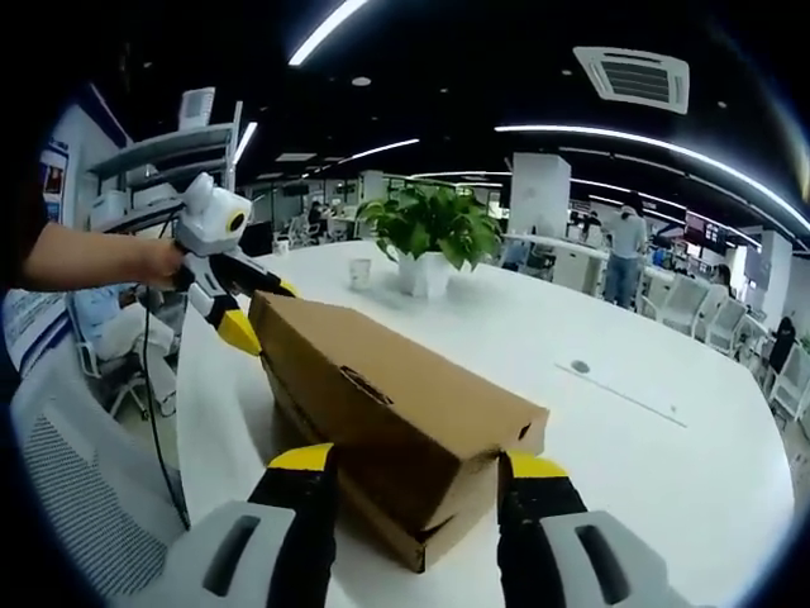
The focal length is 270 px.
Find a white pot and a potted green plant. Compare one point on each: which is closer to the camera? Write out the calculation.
White pot: pixel (425, 275), depth ≈ 69.5 cm
Potted green plant: pixel (439, 228), depth ≈ 61.7 cm
Comparison: 61.7 < 69.5
Answer: potted green plant
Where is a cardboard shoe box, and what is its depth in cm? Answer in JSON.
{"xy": [342, 367], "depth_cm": 13.4}
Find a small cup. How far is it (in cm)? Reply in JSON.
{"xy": [358, 266], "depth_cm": 75.6}
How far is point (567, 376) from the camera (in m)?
0.40
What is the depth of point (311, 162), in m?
5.08
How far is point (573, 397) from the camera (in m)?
0.35
